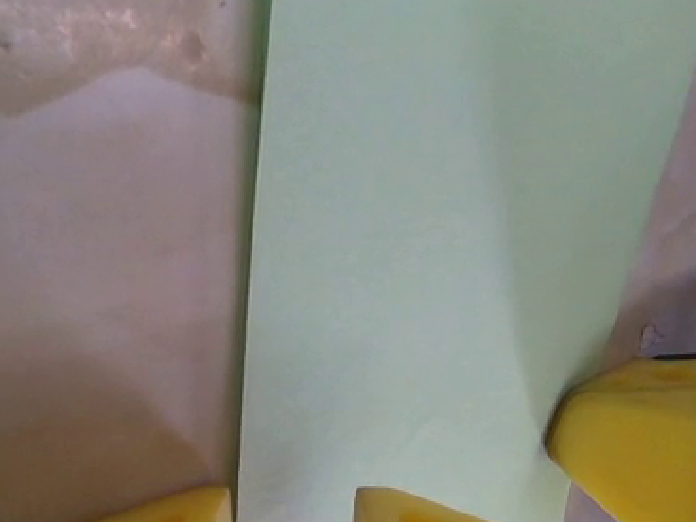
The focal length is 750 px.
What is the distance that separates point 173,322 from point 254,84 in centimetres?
2.6

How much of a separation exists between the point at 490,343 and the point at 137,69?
0.082 metres

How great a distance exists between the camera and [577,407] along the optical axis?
153 millimetres

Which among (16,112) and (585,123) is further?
(585,123)

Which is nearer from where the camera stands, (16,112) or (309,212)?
(16,112)

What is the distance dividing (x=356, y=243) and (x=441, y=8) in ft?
0.100

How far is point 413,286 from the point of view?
10.7 cm

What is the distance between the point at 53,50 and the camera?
0.059 meters

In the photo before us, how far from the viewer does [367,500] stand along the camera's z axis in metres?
0.086

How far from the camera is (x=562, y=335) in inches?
5.82

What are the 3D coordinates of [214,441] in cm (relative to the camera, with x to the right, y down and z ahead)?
(-1.6, 2.2, 8.8)

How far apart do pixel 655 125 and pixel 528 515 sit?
0.282 feet

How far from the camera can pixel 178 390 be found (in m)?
0.081

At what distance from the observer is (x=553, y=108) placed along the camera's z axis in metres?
0.118

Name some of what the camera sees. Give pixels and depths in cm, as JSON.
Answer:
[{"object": "paper", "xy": [488, 131], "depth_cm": 10.7}]

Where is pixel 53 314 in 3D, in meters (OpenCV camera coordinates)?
(-0.027, 0.005, 0.067)

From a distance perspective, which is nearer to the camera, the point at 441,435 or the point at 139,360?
the point at 139,360

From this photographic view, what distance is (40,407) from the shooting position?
0.069 m
